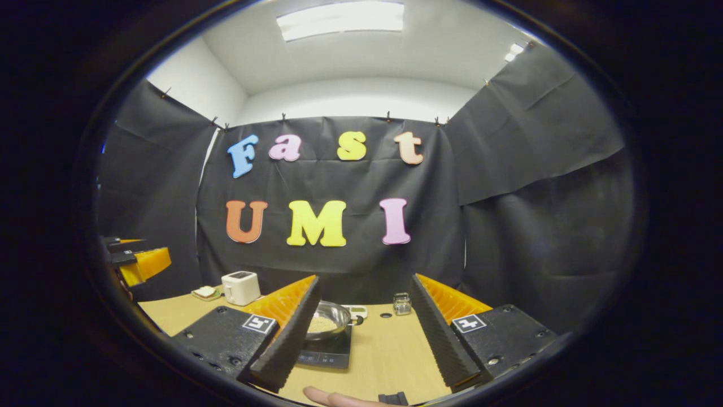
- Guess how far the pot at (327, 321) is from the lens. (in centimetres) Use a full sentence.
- The camera sees the pot at (327, 321) at a depth of 52.4 centimetres.
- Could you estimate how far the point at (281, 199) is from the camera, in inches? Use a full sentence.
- In camera coordinates, the point at (281, 199) has a depth of 42.9 inches.
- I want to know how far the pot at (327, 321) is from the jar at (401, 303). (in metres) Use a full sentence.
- A straight line from the pot at (327, 321) to the jar at (401, 303) would be 0.354 metres long.
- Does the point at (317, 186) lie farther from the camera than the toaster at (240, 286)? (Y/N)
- Y
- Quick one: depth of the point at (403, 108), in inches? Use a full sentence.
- From the viewpoint of this photo, the point at (403, 108) is 67.8 inches away.
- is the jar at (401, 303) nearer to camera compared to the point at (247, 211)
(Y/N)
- Y
